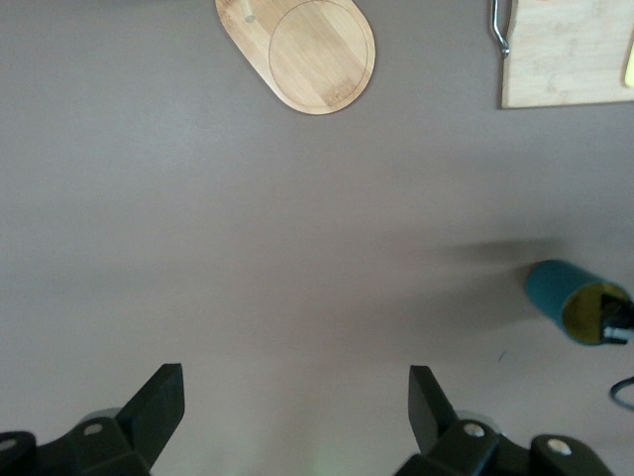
the cutting board at column 309, row 49 from gripper fingertips (inches)	16.7
